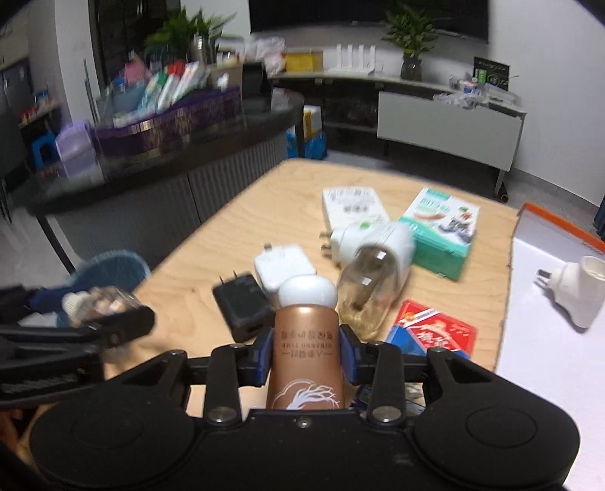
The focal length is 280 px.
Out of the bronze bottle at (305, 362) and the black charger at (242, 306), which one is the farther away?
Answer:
The farther one is the black charger.
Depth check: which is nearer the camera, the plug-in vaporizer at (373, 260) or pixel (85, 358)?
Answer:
That would be pixel (85, 358).
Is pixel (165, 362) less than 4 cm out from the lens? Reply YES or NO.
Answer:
NO
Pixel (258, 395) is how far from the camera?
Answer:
It's about 15.9 cm away.
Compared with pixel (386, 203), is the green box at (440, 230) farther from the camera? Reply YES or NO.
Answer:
NO
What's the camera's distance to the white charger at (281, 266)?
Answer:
It's 19.7 cm away.
